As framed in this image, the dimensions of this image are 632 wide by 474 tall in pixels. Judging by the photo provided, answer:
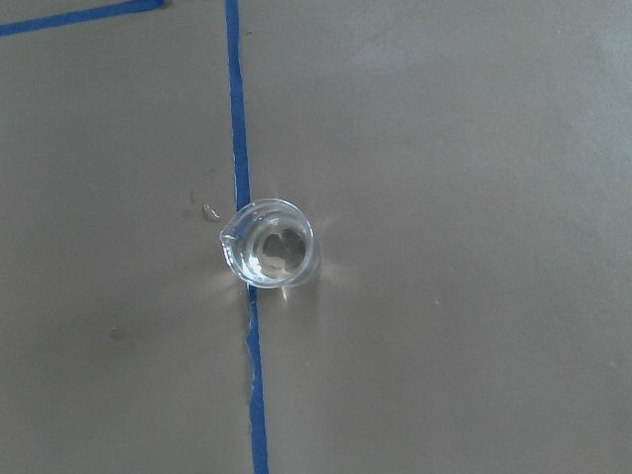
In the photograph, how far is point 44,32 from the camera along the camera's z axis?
35.7 centimetres

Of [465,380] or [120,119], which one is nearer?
[465,380]

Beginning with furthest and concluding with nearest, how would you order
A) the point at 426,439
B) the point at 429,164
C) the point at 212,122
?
the point at 212,122 → the point at 429,164 → the point at 426,439

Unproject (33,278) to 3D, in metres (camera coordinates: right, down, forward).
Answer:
(-0.206, 0.032, 0.330)

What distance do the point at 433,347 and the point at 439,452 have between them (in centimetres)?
6.4

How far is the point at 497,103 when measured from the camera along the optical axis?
30.6 cm

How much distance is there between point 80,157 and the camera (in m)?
0.34

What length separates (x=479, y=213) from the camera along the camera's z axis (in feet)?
0.98

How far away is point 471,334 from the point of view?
0.947 ft

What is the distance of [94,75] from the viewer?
346 millimetres

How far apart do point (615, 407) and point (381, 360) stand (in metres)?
0.14

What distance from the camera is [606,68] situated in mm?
300

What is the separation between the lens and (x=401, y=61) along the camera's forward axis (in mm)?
318

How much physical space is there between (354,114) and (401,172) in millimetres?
53

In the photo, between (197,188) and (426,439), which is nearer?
(426,439)

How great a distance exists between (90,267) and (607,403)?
13.77 inches

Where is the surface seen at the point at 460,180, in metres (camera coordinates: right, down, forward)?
(0.095, -0.037, 0.302)

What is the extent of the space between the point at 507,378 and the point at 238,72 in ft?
0.90

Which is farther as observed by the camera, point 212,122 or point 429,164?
point 212,122

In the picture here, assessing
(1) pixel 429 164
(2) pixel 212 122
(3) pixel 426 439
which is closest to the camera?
(3) pixel 426 439

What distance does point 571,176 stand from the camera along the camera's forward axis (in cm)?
29.4

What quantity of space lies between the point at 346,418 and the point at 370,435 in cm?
1.9

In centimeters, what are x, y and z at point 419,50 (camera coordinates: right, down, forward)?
(7.1, -12.8, 31.7)
